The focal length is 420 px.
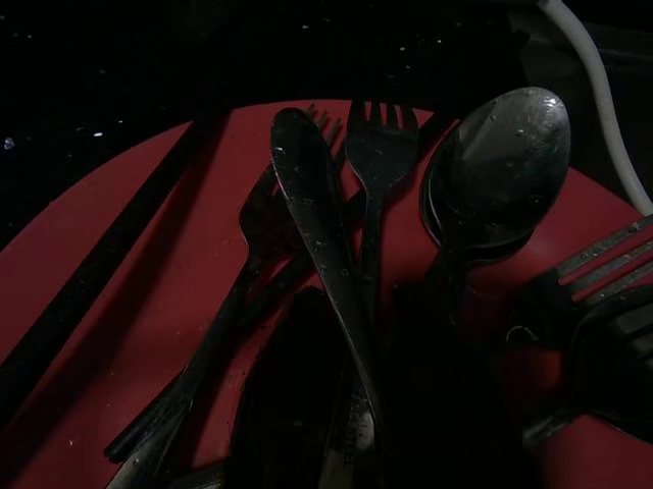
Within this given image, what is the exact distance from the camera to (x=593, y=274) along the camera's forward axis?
0.118 m

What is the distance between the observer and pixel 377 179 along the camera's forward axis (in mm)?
129

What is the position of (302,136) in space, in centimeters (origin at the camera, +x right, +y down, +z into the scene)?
(-0.8, -3.1, 12.0)

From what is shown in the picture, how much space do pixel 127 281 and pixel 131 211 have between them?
0.021m

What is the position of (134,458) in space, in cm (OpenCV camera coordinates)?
(-4.1, 4.5, 8.5)

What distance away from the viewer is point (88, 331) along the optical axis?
4.37 inches

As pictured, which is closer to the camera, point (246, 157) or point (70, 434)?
point (70, 434)

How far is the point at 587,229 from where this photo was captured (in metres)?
0.127

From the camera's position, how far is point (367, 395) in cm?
8.5

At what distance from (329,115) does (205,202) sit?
5.2cm

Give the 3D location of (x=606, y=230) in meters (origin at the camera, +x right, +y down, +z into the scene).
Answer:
(0.086, -0.004, 0.127)

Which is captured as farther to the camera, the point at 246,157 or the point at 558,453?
the point at 246,157

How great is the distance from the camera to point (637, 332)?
107mm

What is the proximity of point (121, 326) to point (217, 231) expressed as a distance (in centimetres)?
4.2

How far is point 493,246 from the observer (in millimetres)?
119

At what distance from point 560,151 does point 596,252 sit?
3.2 cm

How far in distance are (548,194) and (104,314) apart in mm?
128

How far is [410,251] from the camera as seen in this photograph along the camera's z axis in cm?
12.1

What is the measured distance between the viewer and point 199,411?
3.75 inches

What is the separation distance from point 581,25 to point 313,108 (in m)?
0.219
